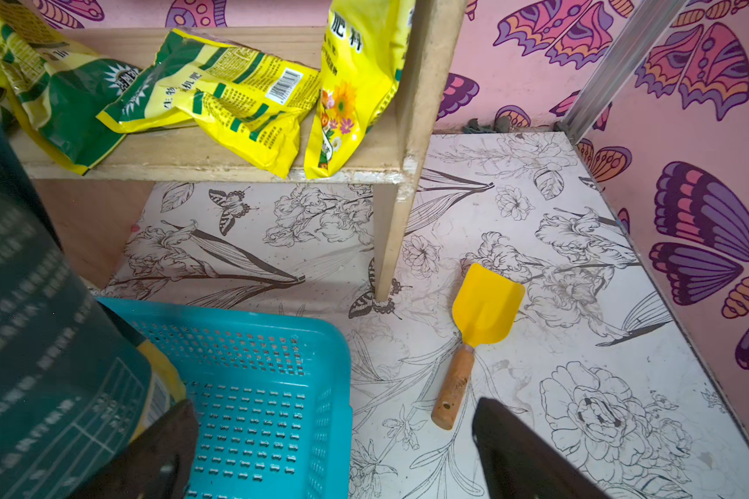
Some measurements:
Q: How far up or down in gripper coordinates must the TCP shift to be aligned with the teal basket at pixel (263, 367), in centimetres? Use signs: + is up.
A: -16.1
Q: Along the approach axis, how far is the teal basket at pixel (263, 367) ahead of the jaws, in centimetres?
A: 17.0
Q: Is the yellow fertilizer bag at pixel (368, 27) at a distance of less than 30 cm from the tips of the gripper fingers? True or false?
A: True
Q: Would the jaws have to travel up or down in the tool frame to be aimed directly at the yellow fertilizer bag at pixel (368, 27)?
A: up
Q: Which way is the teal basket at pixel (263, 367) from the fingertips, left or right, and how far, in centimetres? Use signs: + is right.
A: -8.4
